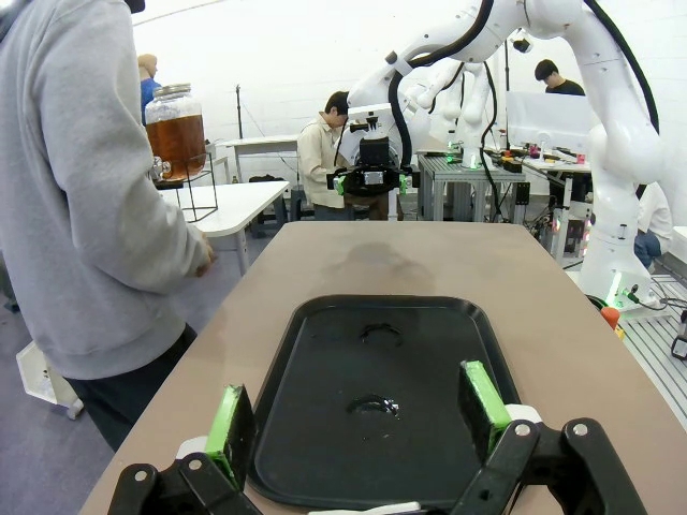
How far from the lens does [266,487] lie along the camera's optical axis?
0.952ft

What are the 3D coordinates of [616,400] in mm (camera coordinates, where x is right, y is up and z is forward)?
(304, -153, 340)

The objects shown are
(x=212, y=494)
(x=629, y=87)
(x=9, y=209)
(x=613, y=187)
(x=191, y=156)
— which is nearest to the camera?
(x=212, y=494)

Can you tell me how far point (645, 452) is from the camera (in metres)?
0.266

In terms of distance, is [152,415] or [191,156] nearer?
[152,415]

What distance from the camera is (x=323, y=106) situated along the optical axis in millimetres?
3580

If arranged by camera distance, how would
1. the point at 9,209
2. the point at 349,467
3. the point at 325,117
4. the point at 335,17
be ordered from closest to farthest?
the point at 349,467 → the point at 9,209 → the point at 325,117 → the point at 335,17

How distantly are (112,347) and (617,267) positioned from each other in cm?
92.6

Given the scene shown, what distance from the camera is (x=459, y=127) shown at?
230.1cm

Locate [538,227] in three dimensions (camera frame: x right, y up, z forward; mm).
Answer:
(1431, 266, 2625)

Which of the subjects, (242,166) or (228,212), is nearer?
(228,212)

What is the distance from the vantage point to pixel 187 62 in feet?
11.476

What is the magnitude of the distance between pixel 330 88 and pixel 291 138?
0.781m

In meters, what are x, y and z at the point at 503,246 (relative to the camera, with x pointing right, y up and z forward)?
(0.334, 0.037, 0.768)

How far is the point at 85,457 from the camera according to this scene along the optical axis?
111.8 cm

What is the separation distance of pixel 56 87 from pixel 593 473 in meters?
0.508

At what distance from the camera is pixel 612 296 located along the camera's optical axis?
69.5 cm

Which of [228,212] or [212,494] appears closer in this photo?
[212,494]

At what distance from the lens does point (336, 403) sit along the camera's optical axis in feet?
1.271

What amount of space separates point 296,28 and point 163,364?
3667mm

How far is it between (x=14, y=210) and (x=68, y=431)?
136.3cm

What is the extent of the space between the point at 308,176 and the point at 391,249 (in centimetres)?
175.6

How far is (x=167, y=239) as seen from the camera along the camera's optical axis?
46.6 centimetres
